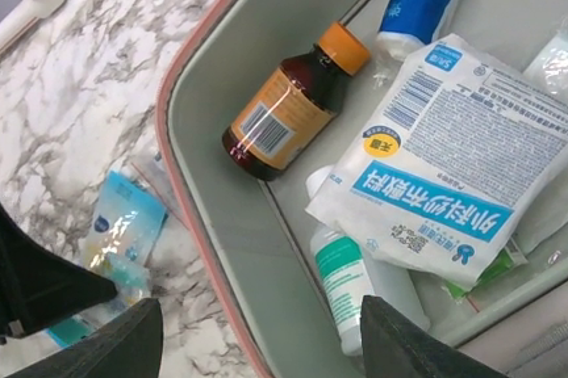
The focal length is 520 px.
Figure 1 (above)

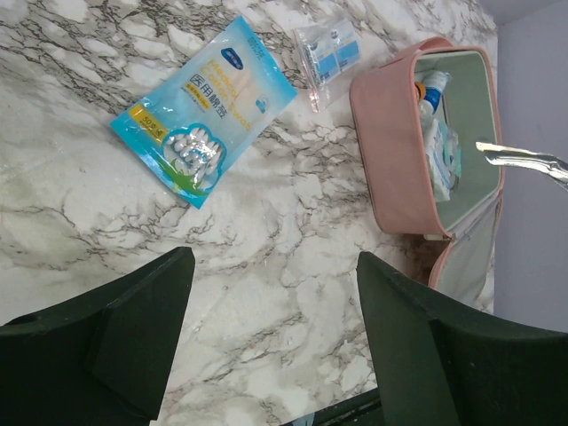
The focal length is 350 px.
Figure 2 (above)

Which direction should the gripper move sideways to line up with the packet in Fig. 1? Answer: right
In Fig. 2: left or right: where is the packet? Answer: left
